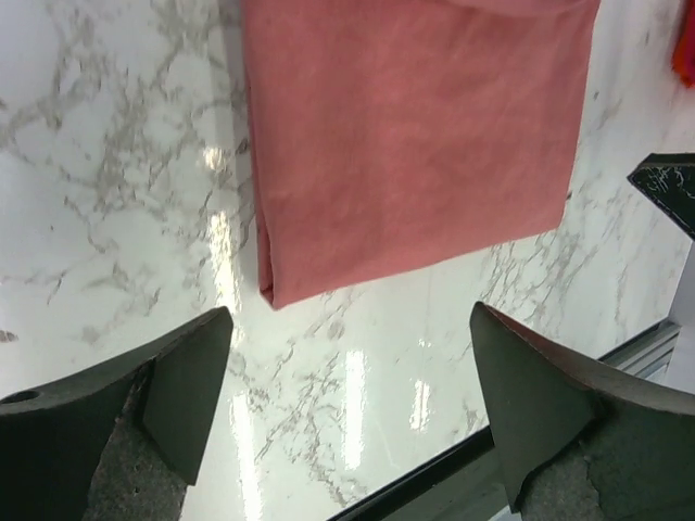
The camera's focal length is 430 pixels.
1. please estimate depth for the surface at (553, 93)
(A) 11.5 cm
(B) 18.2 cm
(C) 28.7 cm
C
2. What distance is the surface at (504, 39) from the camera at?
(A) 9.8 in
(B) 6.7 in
A
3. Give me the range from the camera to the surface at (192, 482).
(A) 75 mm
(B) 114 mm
B
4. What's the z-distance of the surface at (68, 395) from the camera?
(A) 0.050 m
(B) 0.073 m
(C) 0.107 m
B
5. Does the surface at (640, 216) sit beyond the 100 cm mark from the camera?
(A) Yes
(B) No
B
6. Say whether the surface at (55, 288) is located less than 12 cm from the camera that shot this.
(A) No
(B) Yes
A
